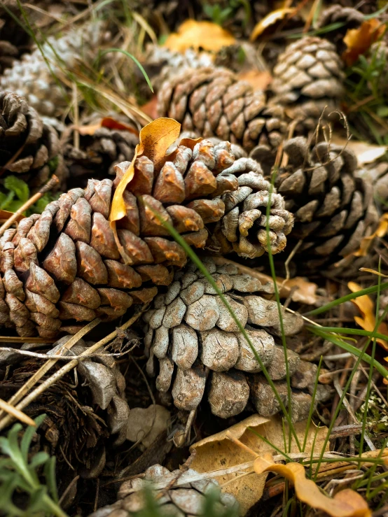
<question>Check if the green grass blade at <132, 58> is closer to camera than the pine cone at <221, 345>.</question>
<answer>nope</answer>
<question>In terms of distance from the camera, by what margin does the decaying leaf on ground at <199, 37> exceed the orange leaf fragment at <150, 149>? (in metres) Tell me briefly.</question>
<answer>Around 0.148 m, I think.</answer>
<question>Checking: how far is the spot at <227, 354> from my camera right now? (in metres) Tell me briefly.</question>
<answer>About 0.196 m from the camera.</answer>
